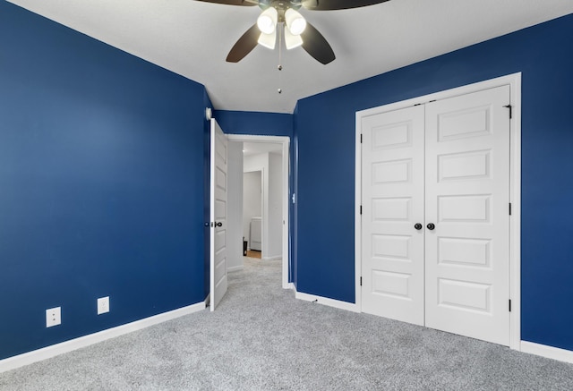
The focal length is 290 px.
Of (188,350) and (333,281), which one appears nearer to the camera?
(188,350)

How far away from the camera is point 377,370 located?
74.8 inches

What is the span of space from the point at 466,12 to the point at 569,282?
6.59 feet

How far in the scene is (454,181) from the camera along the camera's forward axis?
2469 millimetres

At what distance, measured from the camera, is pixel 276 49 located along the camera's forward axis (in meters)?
2.43

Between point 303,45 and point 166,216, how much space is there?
1.97 m

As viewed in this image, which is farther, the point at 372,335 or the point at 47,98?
the point at 372,335

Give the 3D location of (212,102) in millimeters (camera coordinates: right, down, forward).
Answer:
(-930, -1172, 3592)

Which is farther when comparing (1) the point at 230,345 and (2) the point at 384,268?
(2) the point at 384,268

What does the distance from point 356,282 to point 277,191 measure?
3587 millimetres

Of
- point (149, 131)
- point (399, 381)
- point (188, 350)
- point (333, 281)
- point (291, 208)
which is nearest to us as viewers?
point (399, 381)

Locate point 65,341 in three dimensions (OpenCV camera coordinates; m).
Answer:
(-1.64, 1.08, 2.12)

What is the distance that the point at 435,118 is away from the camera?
257 cm

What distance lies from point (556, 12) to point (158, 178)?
11.0ft

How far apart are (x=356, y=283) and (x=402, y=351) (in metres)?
0.89

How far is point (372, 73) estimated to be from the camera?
287 centimetres

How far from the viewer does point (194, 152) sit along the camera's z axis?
10.1 feet

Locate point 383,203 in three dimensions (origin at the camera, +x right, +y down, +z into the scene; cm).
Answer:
(97, 8, 286)

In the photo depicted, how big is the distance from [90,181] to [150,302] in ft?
3.97

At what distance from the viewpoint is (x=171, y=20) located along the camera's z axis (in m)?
2.02

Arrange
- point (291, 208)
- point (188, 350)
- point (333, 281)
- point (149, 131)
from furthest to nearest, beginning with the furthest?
1. point (291, 208)
2. point (333, 281)
3. point (149, 131)
4. point (188, 350)

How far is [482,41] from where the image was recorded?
2.32 metres

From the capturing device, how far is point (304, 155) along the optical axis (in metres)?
3.45
